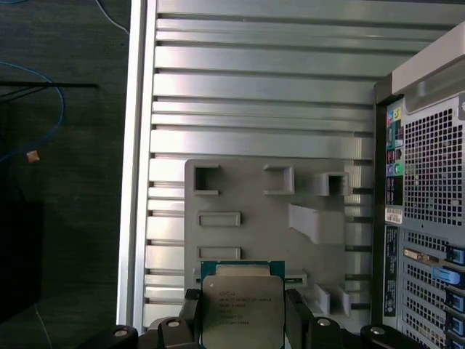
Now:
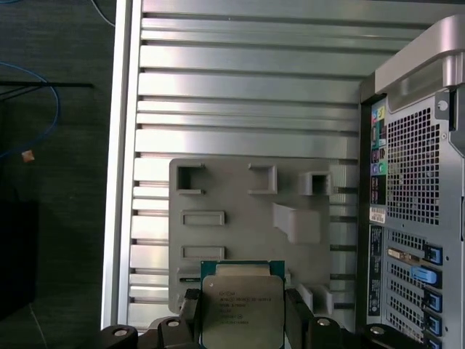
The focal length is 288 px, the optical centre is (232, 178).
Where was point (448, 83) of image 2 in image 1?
out of view
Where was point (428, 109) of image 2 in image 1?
[449, 110]
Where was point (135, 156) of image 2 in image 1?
[150, 157]
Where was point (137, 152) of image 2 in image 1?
[152, 152]
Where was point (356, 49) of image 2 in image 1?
[370, 49]
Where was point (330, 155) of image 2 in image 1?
[343, 155]
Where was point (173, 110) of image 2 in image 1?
[188, 110]
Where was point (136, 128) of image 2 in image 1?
[151, 128]
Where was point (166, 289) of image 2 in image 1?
[182, 289]
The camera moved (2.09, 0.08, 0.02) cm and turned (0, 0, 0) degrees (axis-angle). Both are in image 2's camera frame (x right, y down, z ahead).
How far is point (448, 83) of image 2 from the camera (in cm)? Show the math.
In image 1: out of view, so can't triangulate
Depth ≈ 24.2 cm
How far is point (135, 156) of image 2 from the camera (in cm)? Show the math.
In image 1: (150, 157)
Lens distortion: small
Without the rotation = (150, 157) rotated by (0, 0, 0) degrees = (150, 157)
Disparity in x = 150 - 135 = 15 px
Pixels from centre = 150 - 232 = -82 px
Depth = (focal length · move right - pixels from centre · move ahead) / disparity = (288 · 2.09 - (-82) · 0.02) / 15 = (601.92 - (-1.64)) / 15 = 603.56 / 15 = 40.2 cm
